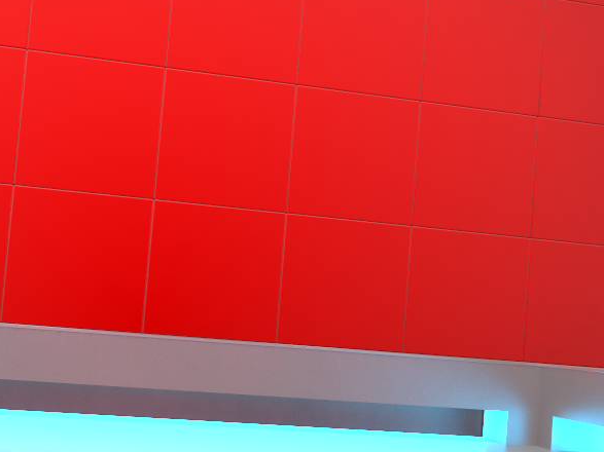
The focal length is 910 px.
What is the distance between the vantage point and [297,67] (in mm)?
3577

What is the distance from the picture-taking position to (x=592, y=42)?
12.5 feet

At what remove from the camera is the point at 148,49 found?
3479 millimetres

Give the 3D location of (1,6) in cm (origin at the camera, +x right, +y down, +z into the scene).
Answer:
(-109, -79, 340)

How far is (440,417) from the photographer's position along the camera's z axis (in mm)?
2903

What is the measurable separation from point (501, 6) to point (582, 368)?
179 centimetres

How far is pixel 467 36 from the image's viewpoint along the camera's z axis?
12.2ft

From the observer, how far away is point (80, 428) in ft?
7.58

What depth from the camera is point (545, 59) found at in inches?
148

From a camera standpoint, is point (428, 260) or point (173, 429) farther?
point (428, 260)

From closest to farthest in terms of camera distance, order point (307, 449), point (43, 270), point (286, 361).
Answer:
point (307, 449) → point (286, 361) → point (43, 270)

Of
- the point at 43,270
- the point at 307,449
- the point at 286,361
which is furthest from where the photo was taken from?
the point at 43,270

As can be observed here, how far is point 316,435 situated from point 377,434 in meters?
0.25

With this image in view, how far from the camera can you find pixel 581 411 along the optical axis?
8.15 ft

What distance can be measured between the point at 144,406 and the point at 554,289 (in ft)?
5.83

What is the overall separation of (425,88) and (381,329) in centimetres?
97

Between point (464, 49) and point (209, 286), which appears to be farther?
point (464, 49)

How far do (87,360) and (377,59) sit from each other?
175 centimetres

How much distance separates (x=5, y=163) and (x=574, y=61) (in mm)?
2281

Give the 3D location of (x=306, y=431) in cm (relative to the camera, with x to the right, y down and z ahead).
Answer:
(1, 61, 265)

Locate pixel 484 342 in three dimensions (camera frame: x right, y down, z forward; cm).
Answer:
(72, 46, 358)

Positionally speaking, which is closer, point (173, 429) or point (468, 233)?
point (173, 429)

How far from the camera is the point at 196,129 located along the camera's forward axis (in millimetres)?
3475
